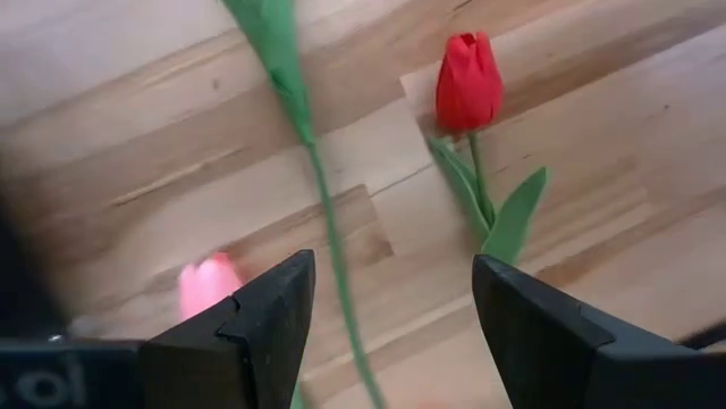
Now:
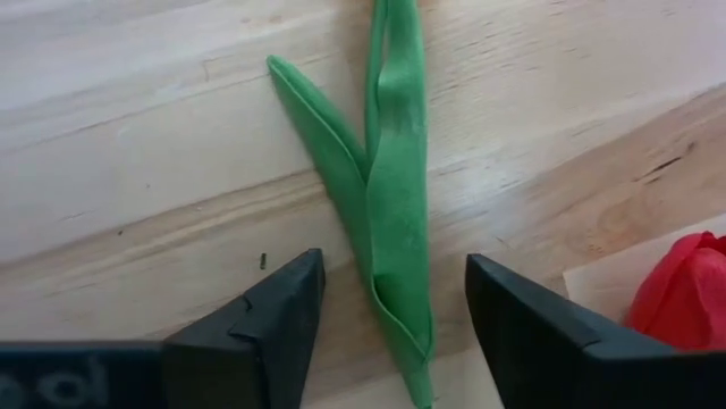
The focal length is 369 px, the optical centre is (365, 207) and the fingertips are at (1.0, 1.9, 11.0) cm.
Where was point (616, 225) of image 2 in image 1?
[433, 47]
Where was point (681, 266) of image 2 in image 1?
[445, 55]
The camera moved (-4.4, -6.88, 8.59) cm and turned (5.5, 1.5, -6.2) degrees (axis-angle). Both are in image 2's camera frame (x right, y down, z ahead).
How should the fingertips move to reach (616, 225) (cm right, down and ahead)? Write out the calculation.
In image 1: (433, 47)
Lens distortion: small
Without the rotation = (433, 47) rotated by (-5.5, -1.5, 6.2) degrees = (435, 95)
Shift in x = 435 - 616 = -181 px
Pixels from centre = 435 - 365 = 70 px
Depth = (focal length * move right - pixels from centre * move ahead) / shift = (369 * (-4.4) - 70 * 8.59) / (-181) = (-1623.6 - 601.3) / (-181) = -2224.9 / (-181) = 12.3 cm
Right of the camera = (x - centre x) * depth / focal length = (616 - 365) * 12.3 / 369 = 8.4 cm
Down from the camera = (y - centre y) * depth / focal length = (225 - 207) * 12.3 / 369 = 0.6 cm
From the fingertips = (right, down, depth) - fingertips = (8.4, 0.6, 12.3) - (1.0, 1.9, 11.0) = (7.4, -1.3, 1.3) cm
Between the fingers? no
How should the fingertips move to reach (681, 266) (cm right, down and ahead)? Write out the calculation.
In image 1: (445, 55)
Lens distortion: small
Without the rotation = (445, 55) rotated by (-5.5, -1.5, 6.2) degrees = (446, 104)
Shift in x = 446 - 681 = -235 px
Pixels from centre = 446 - 365 = 81 px
Depth = (focal length * move right - pixels from centre * move ahead) / shift = (369 * (-4.4) - 81 * 8.59) / (-235) = (-1623.6 - 695.79) / (-235) = -2319.39 / (-235) = 9.9 cm
Right of the camera = (x - centre x) * depth / focal length = (681 - 365) * 9.9 / 369 = 8.5 cm
Down from the camera = (y - centre y) * depth / focal length = (266 - 207) * 9.9 / 369 = 1.6 cm
From the fingertips = (right, down, depth) - fingertips = (8.5, 1.6, 9.9) - (1.0, 1.9, 11.0) = (7.5, -0.3, -1.1) cm
Between the fingers? no
